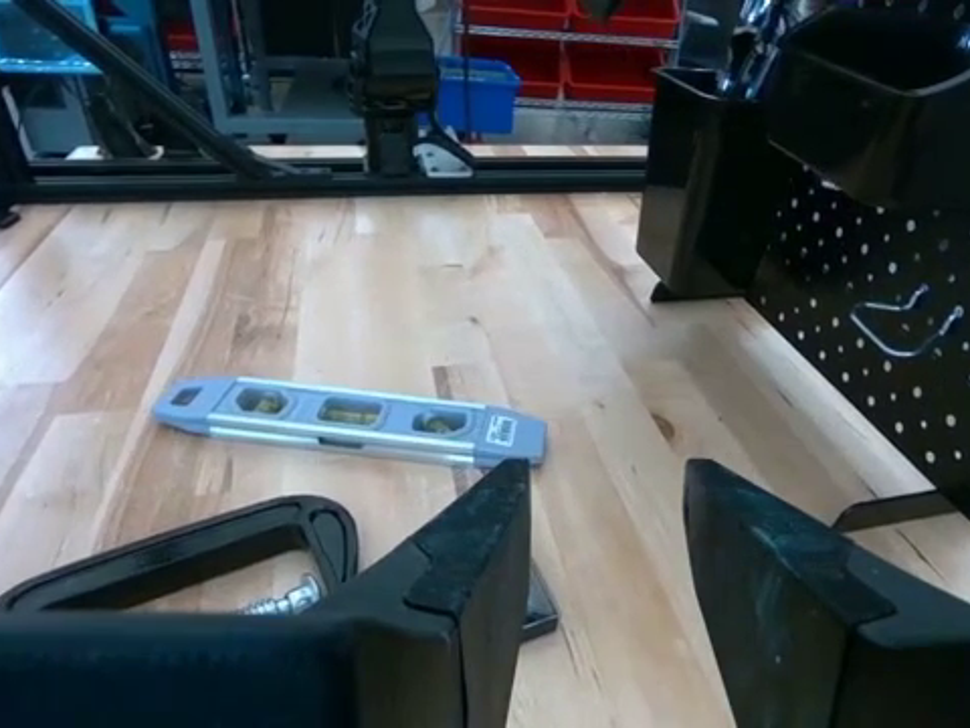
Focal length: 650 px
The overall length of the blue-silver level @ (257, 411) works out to 22.6 centimetres.
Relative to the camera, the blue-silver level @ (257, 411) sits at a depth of 37.7 centimetres.
